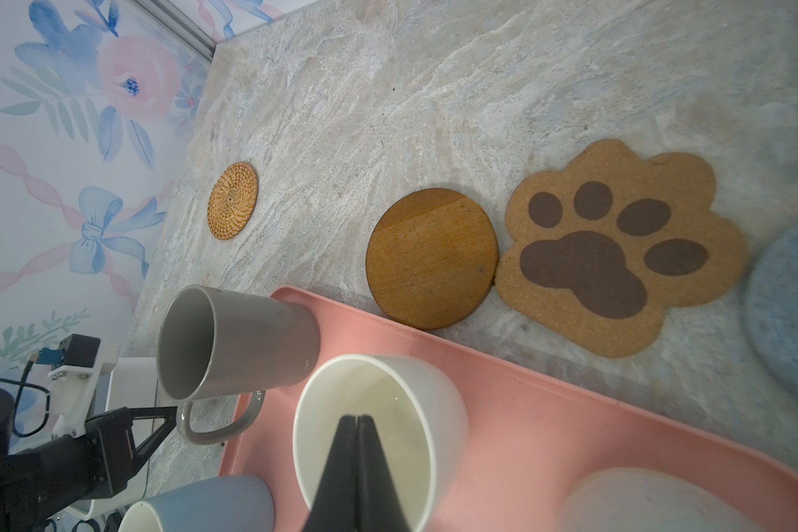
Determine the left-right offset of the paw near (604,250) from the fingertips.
15.6 cm right.
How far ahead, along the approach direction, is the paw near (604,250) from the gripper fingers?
10.7 cm from the fingertips.
